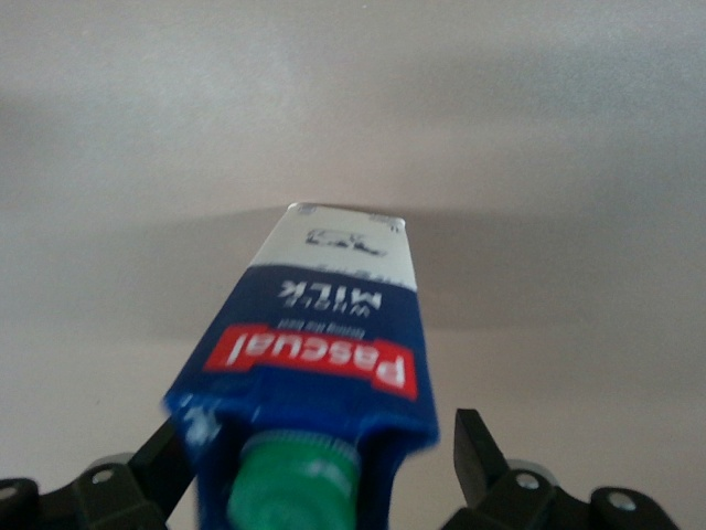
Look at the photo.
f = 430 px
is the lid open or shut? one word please shut
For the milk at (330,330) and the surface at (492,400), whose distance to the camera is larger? The surface at (492,400).
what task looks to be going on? picking up or holding a milk carton
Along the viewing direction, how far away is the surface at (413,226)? 270 mm.
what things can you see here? a blue and white pascual whole milk carton with a green cap, two black gripper fingers and a plain pale surface.
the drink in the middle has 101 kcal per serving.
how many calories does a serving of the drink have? a serving of it has 101 kcal.
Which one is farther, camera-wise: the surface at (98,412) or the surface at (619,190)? The surface at (98,412).
